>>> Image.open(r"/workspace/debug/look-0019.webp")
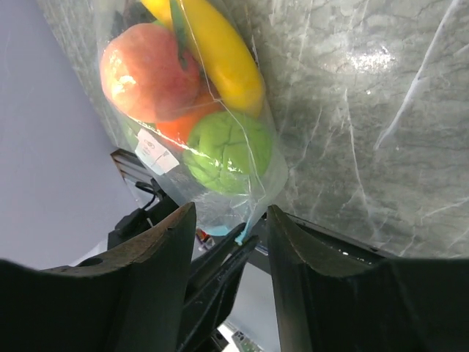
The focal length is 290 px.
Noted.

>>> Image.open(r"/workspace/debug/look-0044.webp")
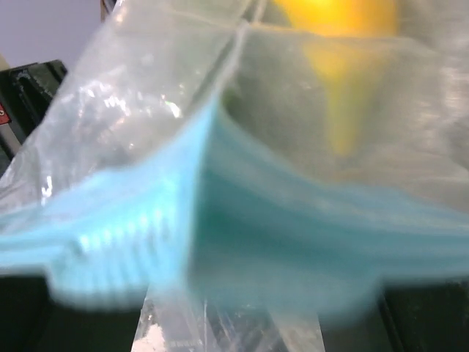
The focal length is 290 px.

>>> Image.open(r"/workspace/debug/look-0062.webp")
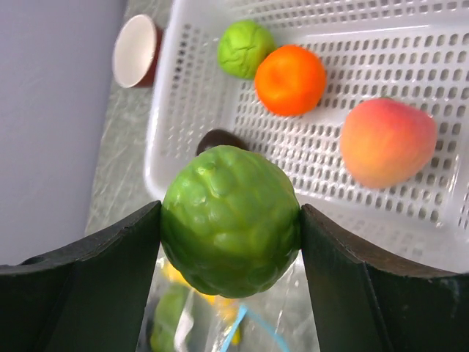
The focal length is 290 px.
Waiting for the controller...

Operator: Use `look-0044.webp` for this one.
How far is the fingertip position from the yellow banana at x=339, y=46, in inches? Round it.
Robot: ~4 in
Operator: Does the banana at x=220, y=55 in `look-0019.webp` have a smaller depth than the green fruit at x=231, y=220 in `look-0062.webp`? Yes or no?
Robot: no
